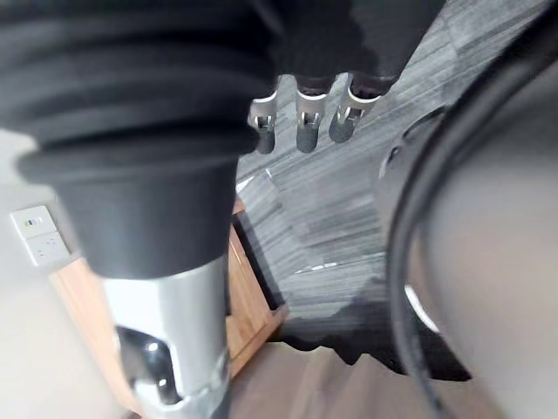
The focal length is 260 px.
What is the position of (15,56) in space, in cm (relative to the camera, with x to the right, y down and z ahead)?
(-4.3, -2.7, 4.3)

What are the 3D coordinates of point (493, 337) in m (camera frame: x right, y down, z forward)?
(0.084, 0.045, 0.099)

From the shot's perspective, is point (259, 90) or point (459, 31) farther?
point (459, 31)

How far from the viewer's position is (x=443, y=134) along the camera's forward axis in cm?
11.9

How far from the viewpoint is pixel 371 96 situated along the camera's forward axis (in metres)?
0.12

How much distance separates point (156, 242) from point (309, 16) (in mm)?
72

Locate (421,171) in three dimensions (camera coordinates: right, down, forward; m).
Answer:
(0.075, -0.024, 0.132)

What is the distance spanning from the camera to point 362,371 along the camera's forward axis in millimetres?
692

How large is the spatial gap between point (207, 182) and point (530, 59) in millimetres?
110

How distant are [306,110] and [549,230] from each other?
117 mm

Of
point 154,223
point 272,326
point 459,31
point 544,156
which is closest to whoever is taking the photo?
point 154,223

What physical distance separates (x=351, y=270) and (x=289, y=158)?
0.36 meters

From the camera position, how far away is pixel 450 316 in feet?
0.39

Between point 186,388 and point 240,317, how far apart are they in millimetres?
761

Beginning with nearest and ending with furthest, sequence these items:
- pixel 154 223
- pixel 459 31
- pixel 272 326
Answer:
pixel 154 223, pixel 459 31, pixel 272 326

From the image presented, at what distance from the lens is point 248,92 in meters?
0.06

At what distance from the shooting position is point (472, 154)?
112mm

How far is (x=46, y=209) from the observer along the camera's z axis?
74.8cm

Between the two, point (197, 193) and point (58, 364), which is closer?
point (197, 193)

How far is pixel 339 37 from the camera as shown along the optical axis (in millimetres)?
74

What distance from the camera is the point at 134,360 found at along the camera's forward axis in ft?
0.23

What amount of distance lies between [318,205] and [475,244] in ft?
2.13

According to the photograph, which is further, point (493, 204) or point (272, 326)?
point (272, 326)
